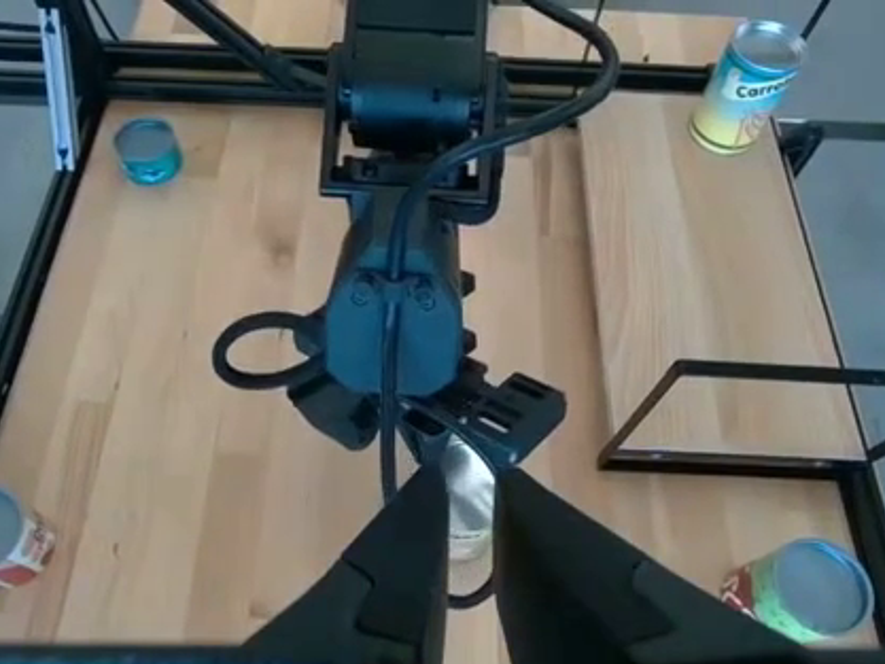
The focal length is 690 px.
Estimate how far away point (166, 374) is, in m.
0.61
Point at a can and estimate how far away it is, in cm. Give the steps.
Pixel: (765, 51)
Endpoints: (716, 71), (778, 104)
Span in the image = √((778 − 716)² + (104 − 71)²) = 70 px
Physical span ≈ 6.5 cm
Distance = focal length × physical span / span in the image = 690 × 6.5 / 70 = 64.1 cm
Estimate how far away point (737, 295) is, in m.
0.61
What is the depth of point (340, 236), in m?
0.69
